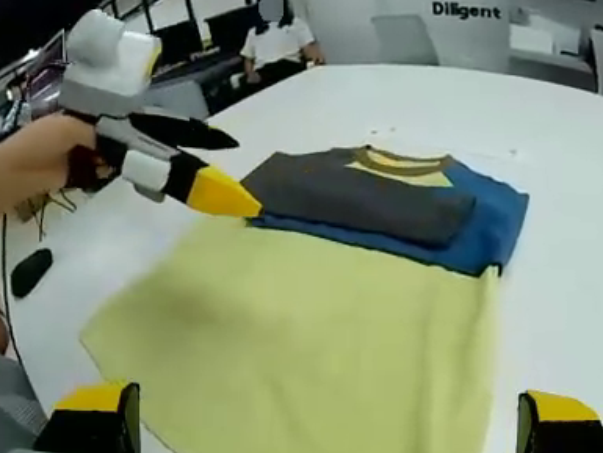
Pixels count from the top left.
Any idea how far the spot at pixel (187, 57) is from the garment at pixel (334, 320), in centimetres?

308.7 cm.

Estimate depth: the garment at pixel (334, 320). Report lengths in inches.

10.0 in.

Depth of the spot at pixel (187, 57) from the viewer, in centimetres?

263.3 cm.

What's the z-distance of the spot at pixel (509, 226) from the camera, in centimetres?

27.7 cm.

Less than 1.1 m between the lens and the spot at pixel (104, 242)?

Yes.

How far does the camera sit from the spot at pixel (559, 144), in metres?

0.414 m.

